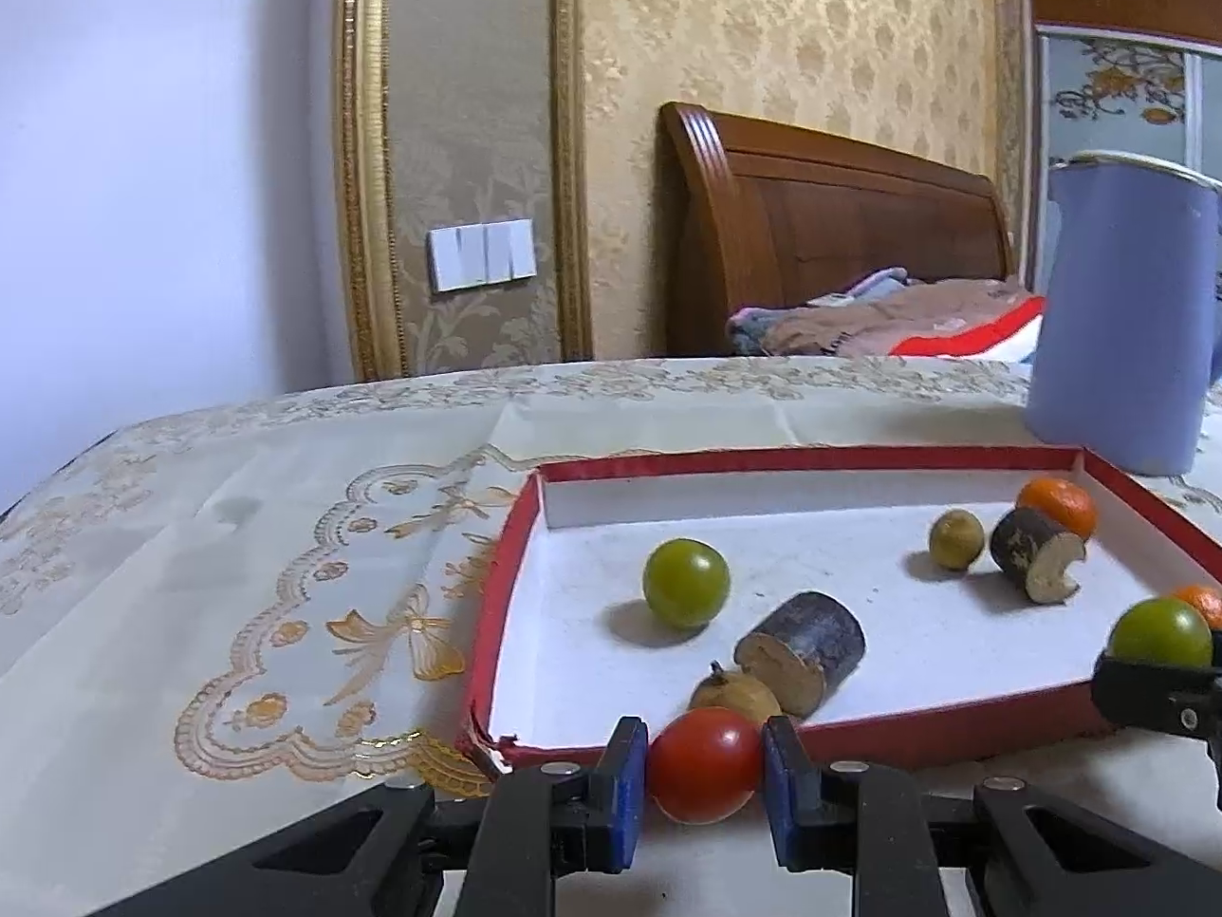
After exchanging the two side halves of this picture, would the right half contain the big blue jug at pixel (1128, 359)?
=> no
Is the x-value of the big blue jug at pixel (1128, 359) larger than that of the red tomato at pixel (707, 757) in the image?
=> yes
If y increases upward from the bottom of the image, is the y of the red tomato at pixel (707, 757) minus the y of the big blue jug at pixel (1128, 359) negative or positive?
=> negative
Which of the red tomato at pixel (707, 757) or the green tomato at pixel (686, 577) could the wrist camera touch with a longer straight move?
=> the green tomato
